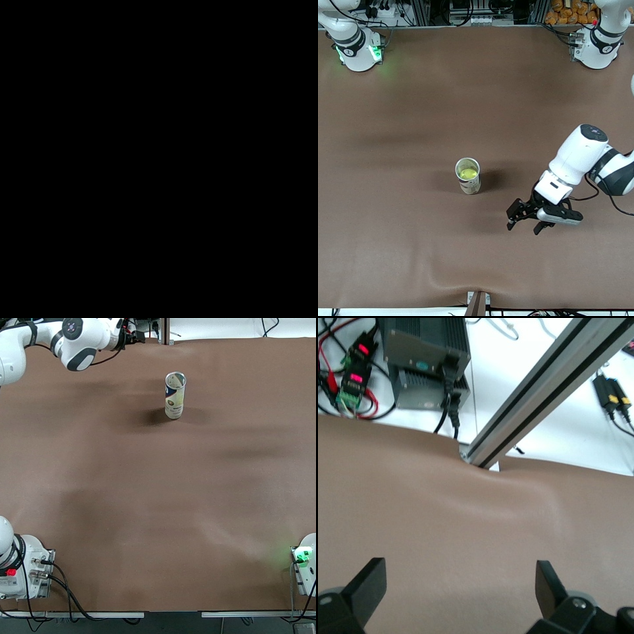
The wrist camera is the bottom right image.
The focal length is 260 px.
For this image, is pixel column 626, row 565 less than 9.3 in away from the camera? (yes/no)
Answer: No.
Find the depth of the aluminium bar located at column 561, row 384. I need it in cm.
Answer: Its depth is about 25.0 cm.
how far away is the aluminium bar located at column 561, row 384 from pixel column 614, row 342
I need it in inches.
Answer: Estimated: 2.2 in.
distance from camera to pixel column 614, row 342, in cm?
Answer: It's about 20.8 cm away.
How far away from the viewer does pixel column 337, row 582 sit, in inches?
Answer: Approximately 11.0 in.
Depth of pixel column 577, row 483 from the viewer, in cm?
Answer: Looks like 50.9 cm.
